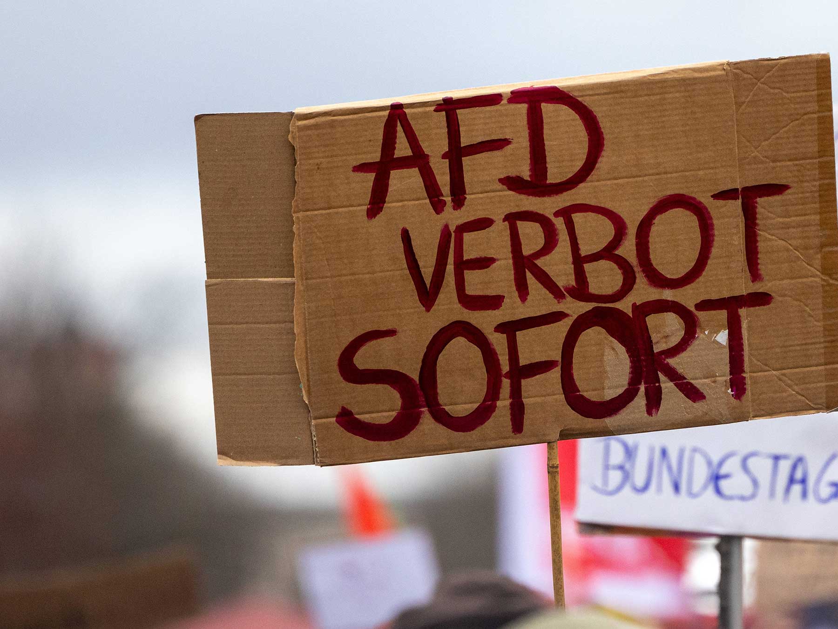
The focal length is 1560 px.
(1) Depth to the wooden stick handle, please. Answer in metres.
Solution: 1.55 m
